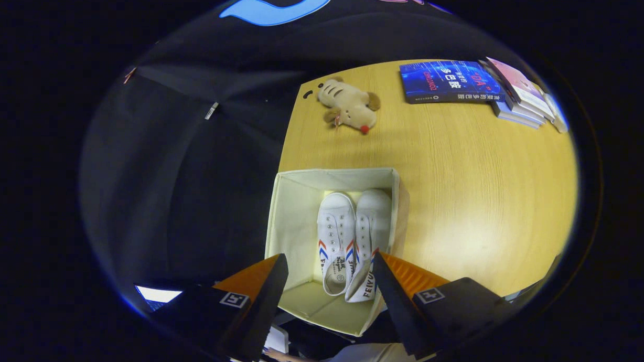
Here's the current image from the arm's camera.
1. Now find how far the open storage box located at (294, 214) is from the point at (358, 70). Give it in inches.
23.1 inches
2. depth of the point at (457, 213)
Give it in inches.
9.6 inches
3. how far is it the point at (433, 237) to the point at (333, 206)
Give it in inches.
8.3 inches
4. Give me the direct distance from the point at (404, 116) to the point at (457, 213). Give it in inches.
11.0 inches
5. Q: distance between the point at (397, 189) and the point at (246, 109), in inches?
38.3 inches
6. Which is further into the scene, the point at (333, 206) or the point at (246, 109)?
the point at (246, 109)
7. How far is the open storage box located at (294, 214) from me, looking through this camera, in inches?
12.6 inches
